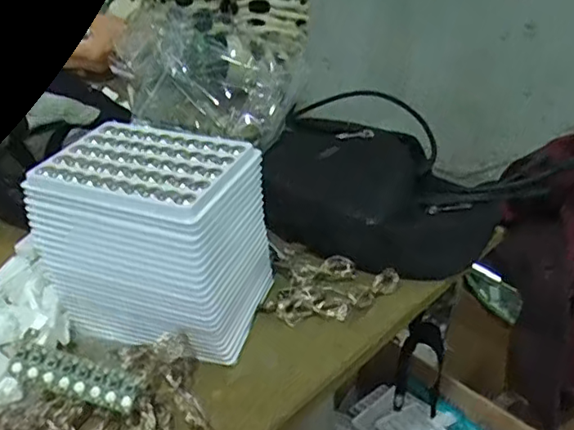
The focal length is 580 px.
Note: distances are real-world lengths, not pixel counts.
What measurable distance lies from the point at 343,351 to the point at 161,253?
15.0cm

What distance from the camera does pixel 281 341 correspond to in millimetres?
415

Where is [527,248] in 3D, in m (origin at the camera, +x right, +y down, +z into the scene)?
(0.381, 0.054, 0.920)

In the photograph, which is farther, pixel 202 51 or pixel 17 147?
pixel 202 51

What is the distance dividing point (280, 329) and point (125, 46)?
68.4 cm

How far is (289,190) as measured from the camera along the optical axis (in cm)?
58.2

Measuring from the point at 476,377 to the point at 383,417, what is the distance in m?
0.309

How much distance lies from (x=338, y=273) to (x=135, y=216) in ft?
0.580

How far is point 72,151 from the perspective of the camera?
39.4 centimetres

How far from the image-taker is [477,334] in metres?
1.041

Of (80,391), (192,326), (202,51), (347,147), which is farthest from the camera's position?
(202,51)

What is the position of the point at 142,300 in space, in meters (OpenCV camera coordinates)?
(-0.094, 0.056, 0.379)

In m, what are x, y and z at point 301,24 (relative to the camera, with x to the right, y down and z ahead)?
(0.022, -0.292, 0.890)

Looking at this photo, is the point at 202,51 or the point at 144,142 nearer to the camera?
the point at 144,142

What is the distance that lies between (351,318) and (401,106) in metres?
0.252

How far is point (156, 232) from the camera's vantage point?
345 millimetres

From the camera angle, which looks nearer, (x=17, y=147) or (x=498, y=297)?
(x=17, y=147)

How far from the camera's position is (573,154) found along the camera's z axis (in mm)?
914

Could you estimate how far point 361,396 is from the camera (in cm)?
93.7

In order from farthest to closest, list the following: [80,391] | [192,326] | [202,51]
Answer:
[202,51] → [192,326] → [80,391]

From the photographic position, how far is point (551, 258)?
0.904m

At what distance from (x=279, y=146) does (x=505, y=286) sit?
595mm

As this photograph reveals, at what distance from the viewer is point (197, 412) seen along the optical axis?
0.346m
